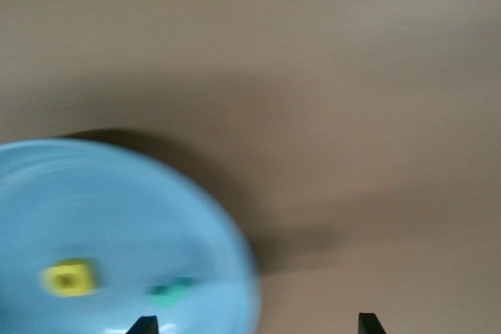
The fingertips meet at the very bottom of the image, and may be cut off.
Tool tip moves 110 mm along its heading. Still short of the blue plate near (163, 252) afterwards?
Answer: no
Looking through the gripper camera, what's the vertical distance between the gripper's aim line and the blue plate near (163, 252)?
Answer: up 20 mm
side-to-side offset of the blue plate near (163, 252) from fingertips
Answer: left 66 mm
